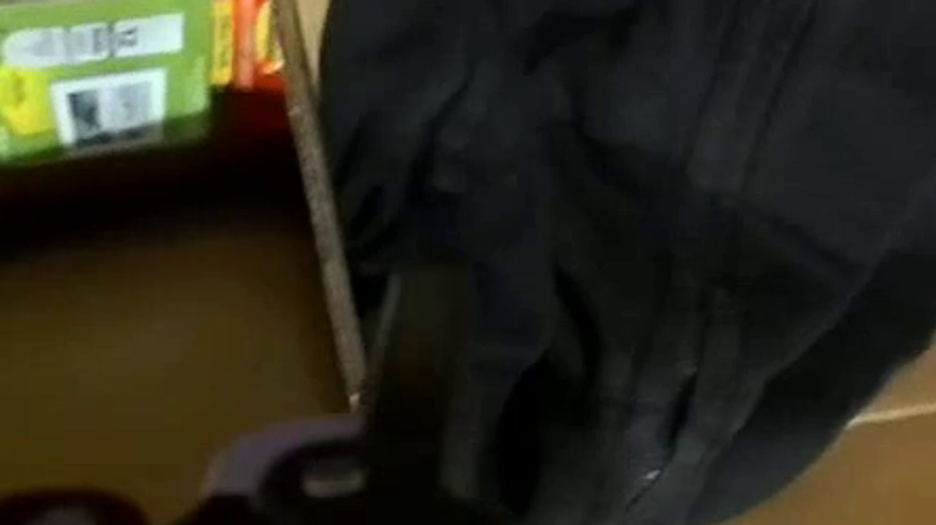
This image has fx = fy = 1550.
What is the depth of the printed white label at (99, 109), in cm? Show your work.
Real size ~ 4.4 cm
Endpoints: (55, 114), (164, 104)
Size in the image = sqrt((164 - 55)**2 + (114 - 104)**2) = 109 px
Distance = focal length * real size / size in the image = 1550 * 4.4 / 109 = 62.6 cm
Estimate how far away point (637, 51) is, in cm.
51.5
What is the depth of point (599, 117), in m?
0.515
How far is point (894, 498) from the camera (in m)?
0.521
